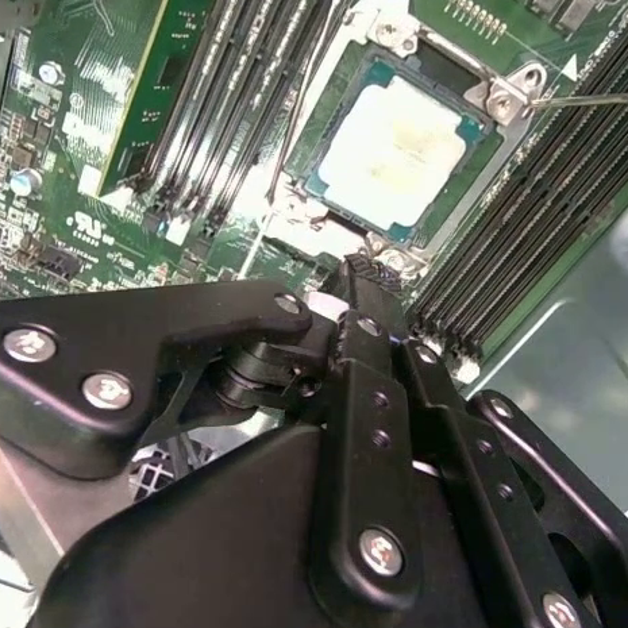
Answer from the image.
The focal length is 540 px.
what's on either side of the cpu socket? there are rows of long dark memory slots on both sides of it.
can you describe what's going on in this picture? a black robotic gripper is reaching over a green circuit board, with its fingertips near a processor socket. the socket holds a shiny square cpu, and there are long memory slots around it. part of a grey metallic-looking surface shows off to the right.
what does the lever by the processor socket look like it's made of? thin metal wire
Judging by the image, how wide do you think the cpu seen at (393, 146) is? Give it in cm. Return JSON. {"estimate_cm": 4.3}
